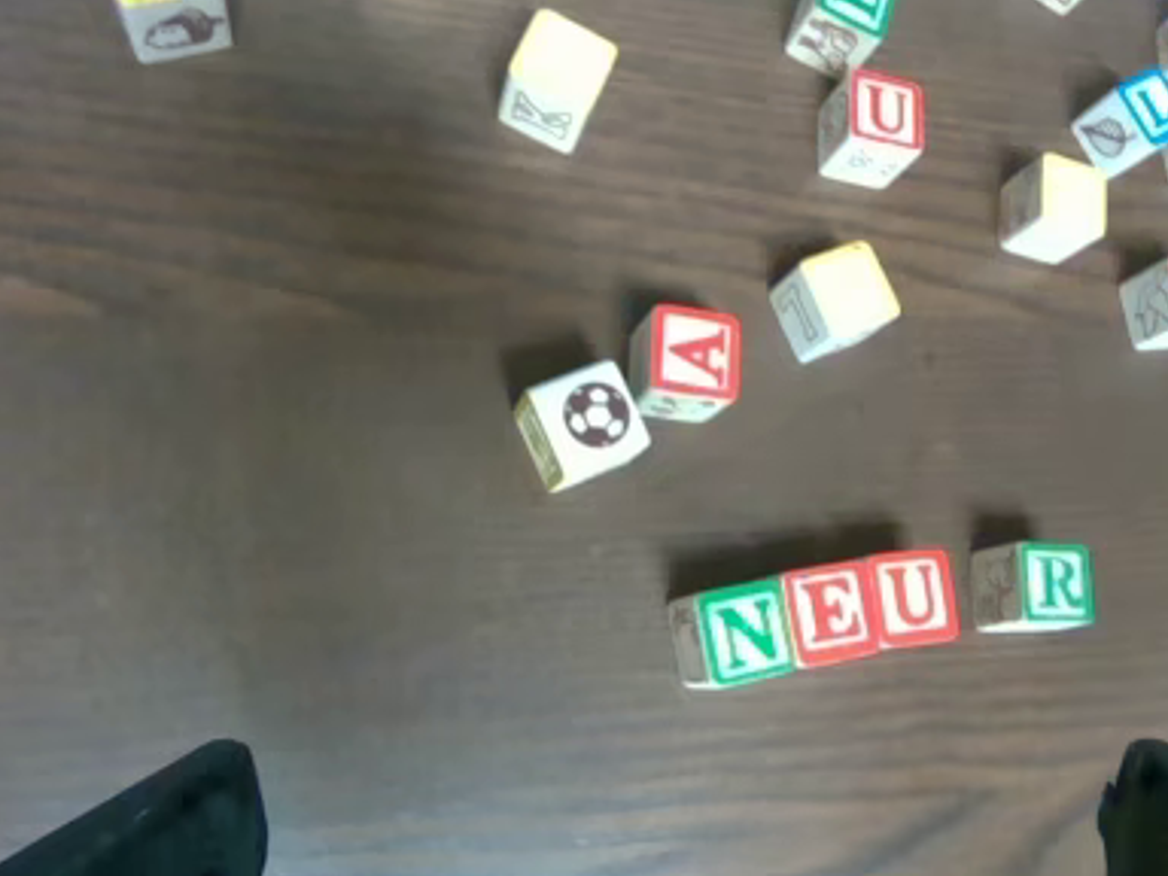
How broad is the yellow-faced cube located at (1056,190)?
Edge to edge, the yellow-faced cube located at (1056,190) spans 39 mm.
